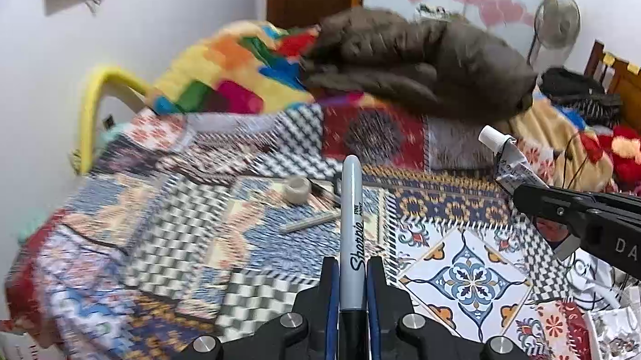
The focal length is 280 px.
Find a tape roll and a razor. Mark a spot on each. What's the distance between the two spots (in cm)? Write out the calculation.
Tape roll: pixel (298, 189), depth ~ 39.3 cm
Razor: pixel (308, 222), depth ~ 38.0 cm
Difference across the image ~ 4.6 cm
Depth difference = 39.3 - 38.0 = 1.3 cm
Total distance = sqrt(difference across the image**2 + depth difference**2) = sqrt(4.6**2 + 1.3**2) = 4.8 cm
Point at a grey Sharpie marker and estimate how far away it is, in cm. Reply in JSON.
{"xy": [353, 220], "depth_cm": 13.1}
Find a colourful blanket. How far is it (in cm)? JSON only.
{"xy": [234, 68], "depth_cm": 63.5}
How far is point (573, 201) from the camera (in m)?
0.113
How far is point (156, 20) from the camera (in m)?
1.024
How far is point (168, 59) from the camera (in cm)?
124.6
